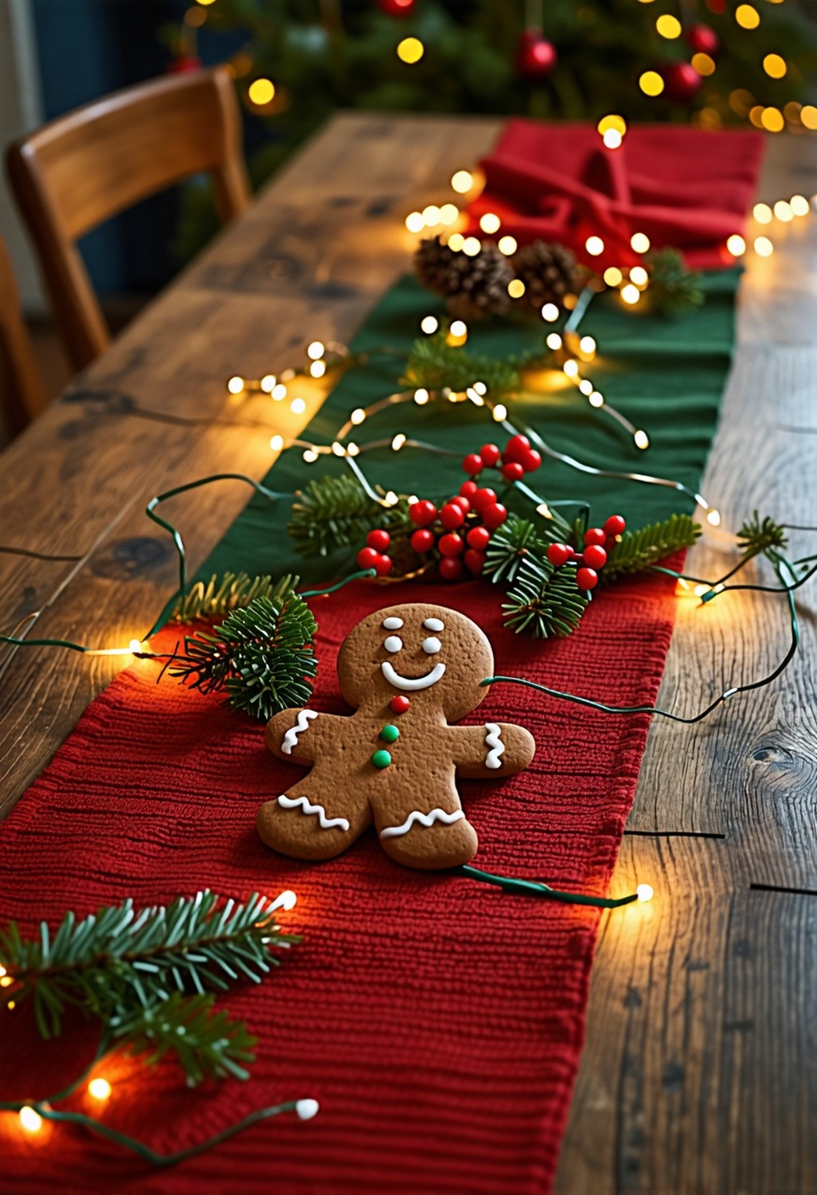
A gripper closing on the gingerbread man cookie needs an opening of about 10.0 centimetres.
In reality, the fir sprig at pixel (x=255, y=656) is 6.7 centimetres wide.
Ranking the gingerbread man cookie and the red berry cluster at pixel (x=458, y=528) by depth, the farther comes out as the red berry cluster.
